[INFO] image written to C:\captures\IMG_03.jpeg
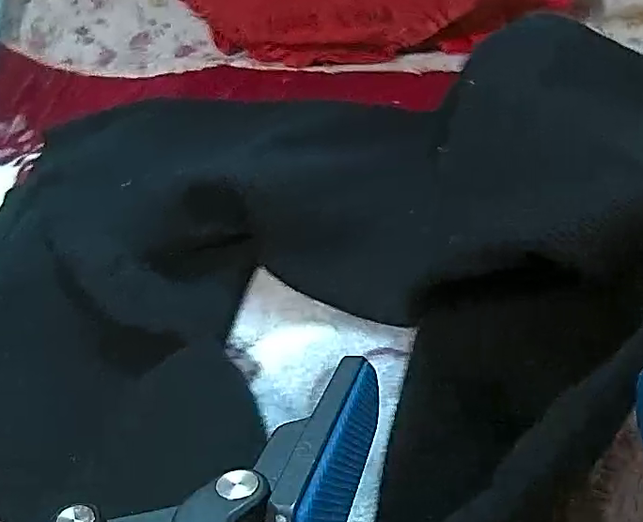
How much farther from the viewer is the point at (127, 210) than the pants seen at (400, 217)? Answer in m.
0.060
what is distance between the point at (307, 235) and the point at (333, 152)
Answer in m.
0.054
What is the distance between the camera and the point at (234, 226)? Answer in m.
0.267
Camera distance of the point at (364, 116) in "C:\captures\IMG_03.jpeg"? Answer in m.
0.298
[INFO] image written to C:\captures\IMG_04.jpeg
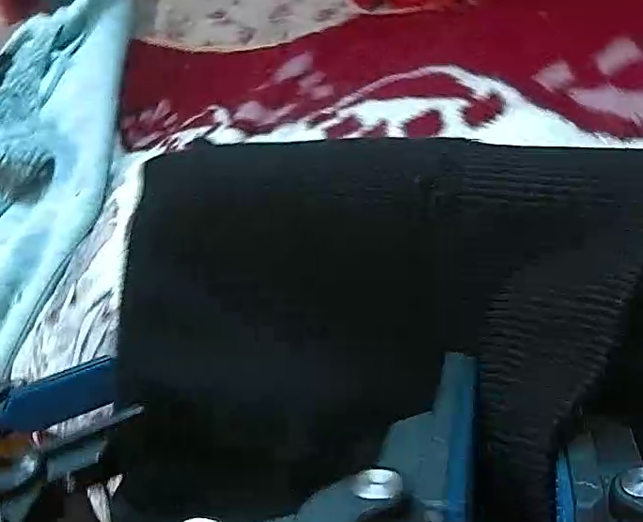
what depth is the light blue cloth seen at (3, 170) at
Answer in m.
0.554
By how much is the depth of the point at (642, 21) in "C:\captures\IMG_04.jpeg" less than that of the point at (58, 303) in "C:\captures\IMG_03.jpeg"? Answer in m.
0.073
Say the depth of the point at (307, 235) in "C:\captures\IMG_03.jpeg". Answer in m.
0.250
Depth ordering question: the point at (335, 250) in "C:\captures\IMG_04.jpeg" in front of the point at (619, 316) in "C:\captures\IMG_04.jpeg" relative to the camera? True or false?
False.
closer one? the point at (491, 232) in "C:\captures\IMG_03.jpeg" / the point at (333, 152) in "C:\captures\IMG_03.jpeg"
point at (491, 232) in "C:\captures\IMG_03.jpeg"
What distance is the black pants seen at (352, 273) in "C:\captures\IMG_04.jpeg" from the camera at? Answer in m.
0.145
